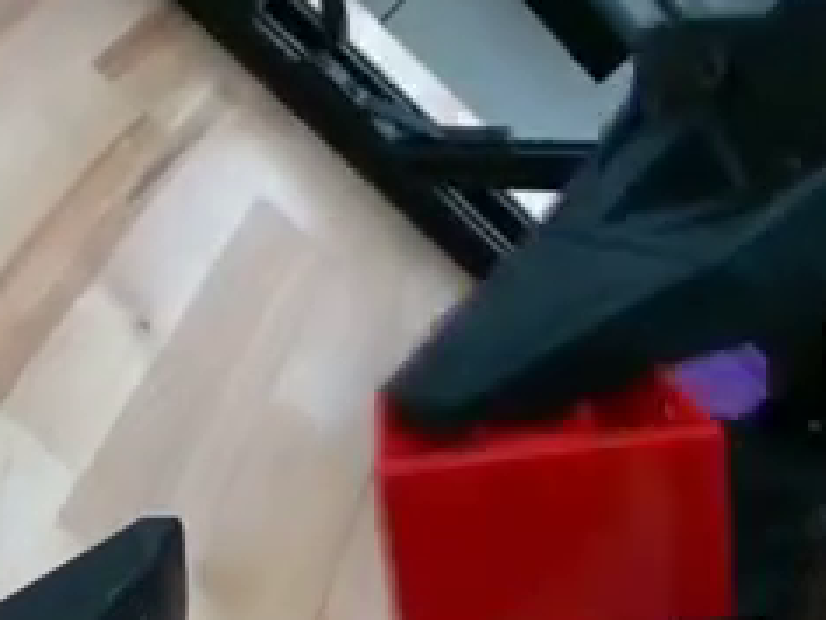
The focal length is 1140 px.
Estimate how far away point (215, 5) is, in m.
0.541
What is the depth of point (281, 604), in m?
0.359
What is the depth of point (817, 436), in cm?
16.6
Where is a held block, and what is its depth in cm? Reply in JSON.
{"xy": [558, 523], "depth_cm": 10.7}
